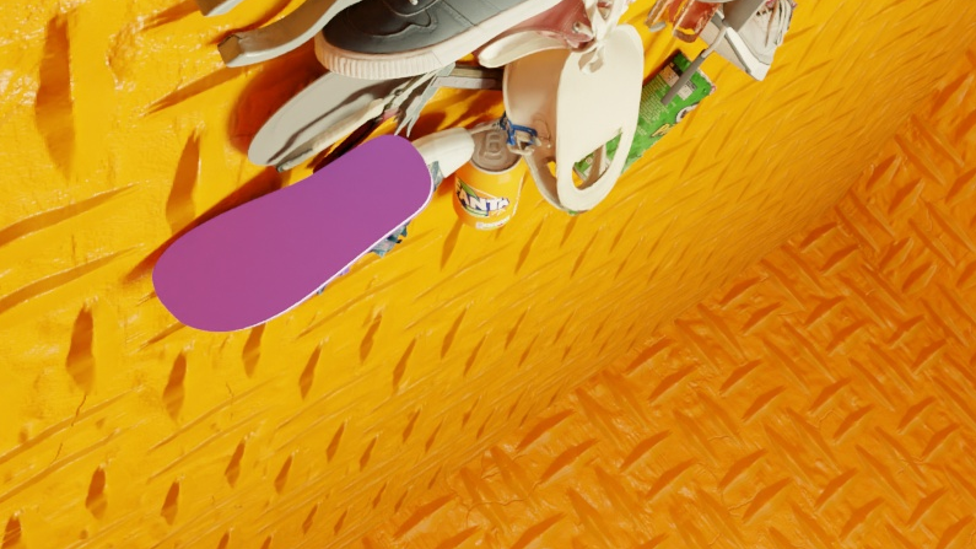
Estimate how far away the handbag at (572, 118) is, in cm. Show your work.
Edge pixels: (572, 51), (572, 213)
Real size parallel to the image plane: about 17.3 cm
Apparent size = 213 - 51 = 162 px
Focal length: about 1130 px
Distance from the camera = focal length * real size / apparent size = 1130 * 17.3 / 162 = 120.7 cm
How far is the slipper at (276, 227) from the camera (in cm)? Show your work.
Edge pixels: (163, 306), (431, 172)
Real size parallel to the image plane: about 28.3 cm
Apparent size = sqrt((431 - 163)^2 + (306 - 172)^2) = 300 px
Distance from the camera = focal length * real size / apparent size = 1130 * 28.3 / 300 = 106.6 cm
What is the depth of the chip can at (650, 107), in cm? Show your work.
Edge pixels: (692, 60), (574, 177)
Real size parallel to the image plane: about 22.9 cm
Apparent size = sqrt((692 - 574)^2 + (177 - 60)^2) = 166 px
Distance from the camera = focal length * real size / apparent size = 1130 * 22.9 / 166 = 155.9 cm
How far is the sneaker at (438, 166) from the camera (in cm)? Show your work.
Edge pixels: (316, 291), (477, 132)
Real size parallel to the image plane: about 23.4 cm
Apparent size = sqrt((477 - 316)^2 + (291 - 132)^2) = 226 px
Distance from the camera = focal length * real size / apparent size = 1130 * 23.4 / 226 = 117.0 cm
